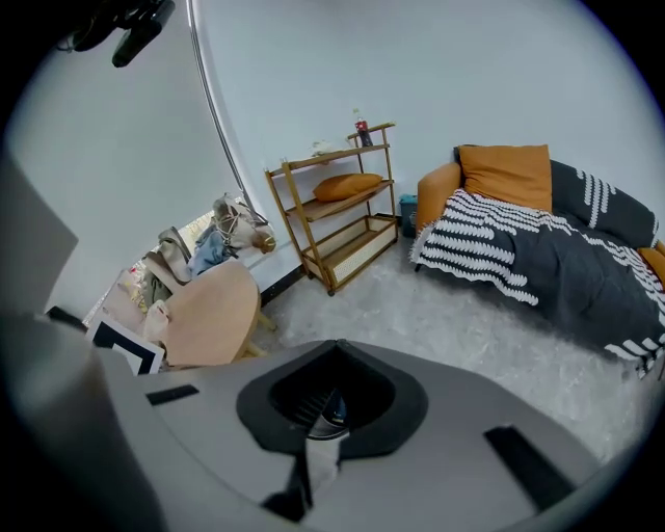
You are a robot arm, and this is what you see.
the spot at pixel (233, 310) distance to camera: 0.31 metres
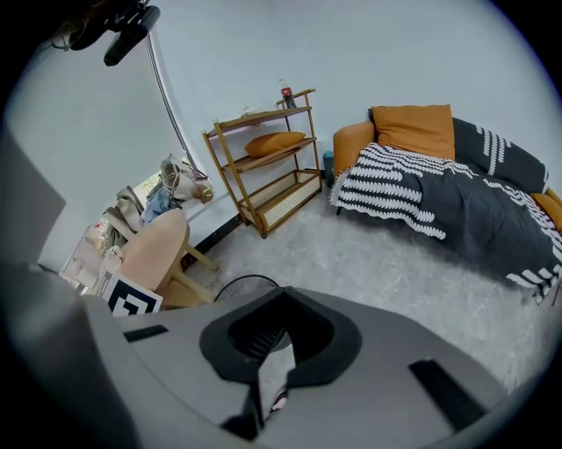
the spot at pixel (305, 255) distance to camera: 0.70 metres
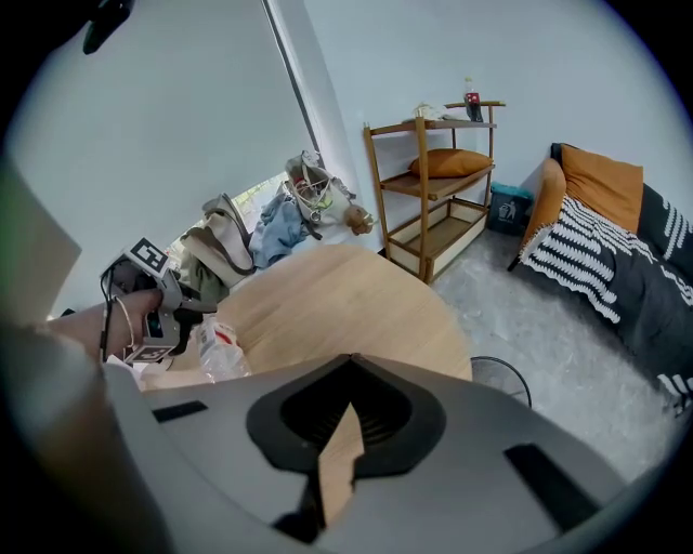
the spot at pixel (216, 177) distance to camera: 0.45 metres
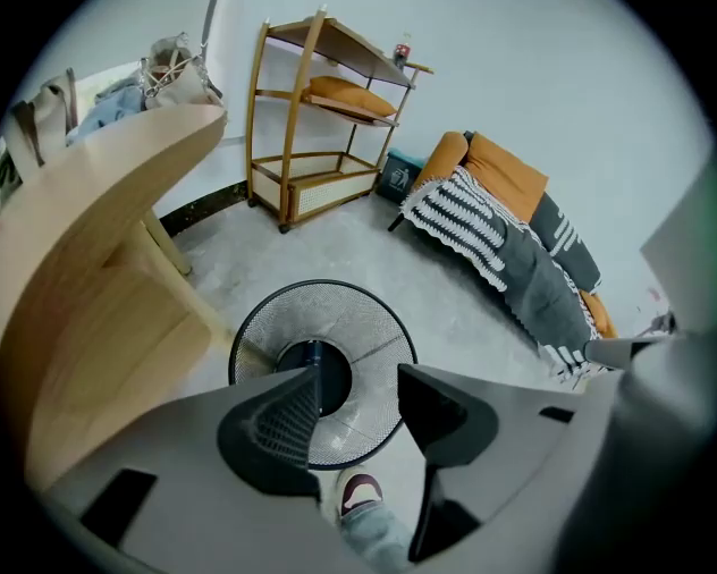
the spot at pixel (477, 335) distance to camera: 0.67 metres
